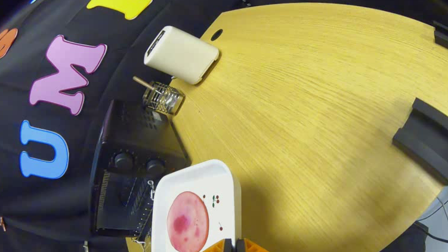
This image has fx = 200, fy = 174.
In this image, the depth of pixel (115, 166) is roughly 31 cm.
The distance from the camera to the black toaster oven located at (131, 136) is 35 cm.
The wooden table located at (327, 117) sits 21 cm from the camera.
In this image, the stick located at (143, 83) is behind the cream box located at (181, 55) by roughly 15 cm.
